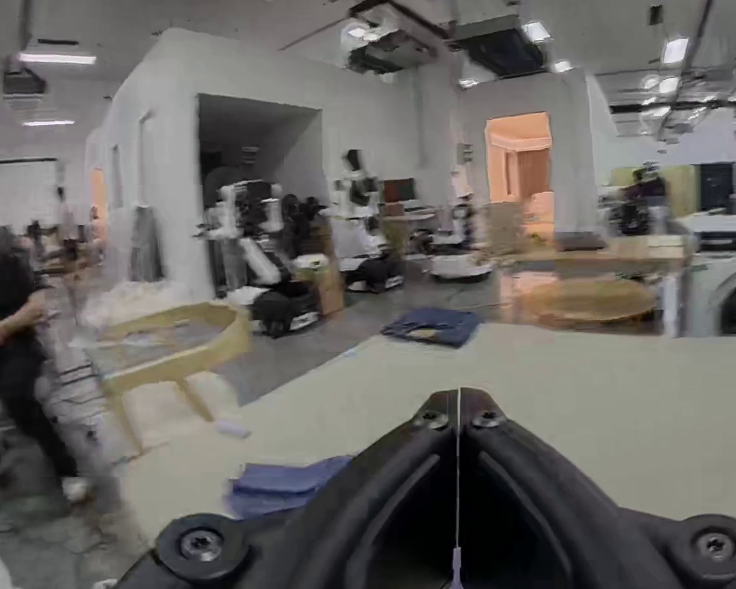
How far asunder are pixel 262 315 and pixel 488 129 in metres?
5.223

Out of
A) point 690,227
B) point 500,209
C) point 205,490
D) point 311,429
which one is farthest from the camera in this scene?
point 500,209

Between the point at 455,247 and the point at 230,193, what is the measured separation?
242.5cm

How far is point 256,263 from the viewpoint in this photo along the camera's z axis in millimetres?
2986

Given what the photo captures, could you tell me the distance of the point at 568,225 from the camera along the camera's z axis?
217.74 inches

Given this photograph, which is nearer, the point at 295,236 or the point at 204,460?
the point at 204,460

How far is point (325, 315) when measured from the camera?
3.443 metres

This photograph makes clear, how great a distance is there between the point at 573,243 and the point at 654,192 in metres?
4.766

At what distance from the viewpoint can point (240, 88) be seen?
379.9 centimetres

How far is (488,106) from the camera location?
575.9cm

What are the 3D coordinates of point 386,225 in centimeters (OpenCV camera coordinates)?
(23.5, -90.9, 483.8)

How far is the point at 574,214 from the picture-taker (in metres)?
5.420

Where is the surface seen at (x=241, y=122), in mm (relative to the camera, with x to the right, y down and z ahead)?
(-1907, -2335, 4801)

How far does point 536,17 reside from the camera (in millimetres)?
5841

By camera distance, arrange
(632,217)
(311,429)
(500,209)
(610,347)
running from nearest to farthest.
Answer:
1. (311,429)
2. (610,347)
3. (500,209)
4. (632,217)

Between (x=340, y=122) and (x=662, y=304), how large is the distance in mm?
4790

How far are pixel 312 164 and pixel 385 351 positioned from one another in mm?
4532

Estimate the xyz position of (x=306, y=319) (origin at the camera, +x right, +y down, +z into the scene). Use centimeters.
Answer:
(-50.6, 21.1, 305.3)

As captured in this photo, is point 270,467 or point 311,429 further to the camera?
point 311,429

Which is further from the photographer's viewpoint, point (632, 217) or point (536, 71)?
point (536, 71)

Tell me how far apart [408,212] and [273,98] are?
8.424 feet

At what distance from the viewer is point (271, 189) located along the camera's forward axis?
3.082 m

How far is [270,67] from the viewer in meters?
4.015
